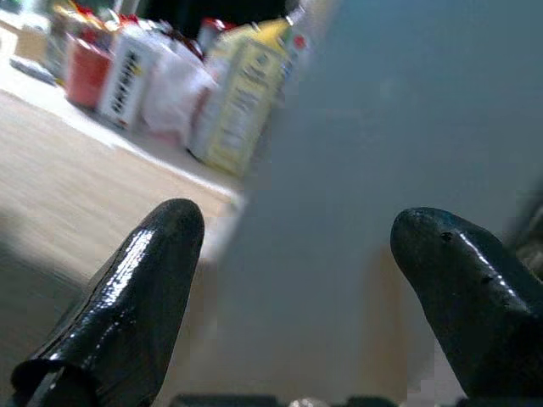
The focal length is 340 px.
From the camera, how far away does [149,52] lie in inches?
17.46

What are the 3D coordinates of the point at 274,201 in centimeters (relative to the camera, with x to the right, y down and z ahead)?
(0.0, 0.1, 12.7)

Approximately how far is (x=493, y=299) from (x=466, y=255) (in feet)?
0.035

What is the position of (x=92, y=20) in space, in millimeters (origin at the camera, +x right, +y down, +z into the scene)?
(-309, -301, 580)

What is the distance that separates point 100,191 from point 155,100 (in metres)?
0.253

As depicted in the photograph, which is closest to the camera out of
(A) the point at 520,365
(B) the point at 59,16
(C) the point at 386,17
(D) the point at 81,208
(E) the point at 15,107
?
(A) the point at 520,365

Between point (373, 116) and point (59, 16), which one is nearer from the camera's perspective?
point (373, 116)

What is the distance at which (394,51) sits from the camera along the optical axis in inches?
4.56

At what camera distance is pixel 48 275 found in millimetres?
148

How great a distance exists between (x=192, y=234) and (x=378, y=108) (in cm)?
7.7

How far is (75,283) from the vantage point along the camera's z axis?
0.147 m

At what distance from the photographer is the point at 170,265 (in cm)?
7.5

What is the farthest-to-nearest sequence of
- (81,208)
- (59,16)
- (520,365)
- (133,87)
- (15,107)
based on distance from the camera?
1. (59,16)
2. (133,87)
3. (15,107)
4. (81,208)
5. (520,365)

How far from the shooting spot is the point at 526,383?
0.194 feet

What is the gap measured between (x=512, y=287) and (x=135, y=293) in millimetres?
69

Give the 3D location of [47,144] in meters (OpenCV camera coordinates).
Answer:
(-0.194, -0.045, 0.291)

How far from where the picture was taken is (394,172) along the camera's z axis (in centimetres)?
11.9

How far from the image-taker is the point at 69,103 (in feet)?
1.598

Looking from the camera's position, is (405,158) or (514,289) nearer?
(514,289)

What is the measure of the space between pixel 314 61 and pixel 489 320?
93 mm

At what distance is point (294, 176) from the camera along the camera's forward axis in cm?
12.5

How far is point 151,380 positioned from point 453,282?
0.221 feet
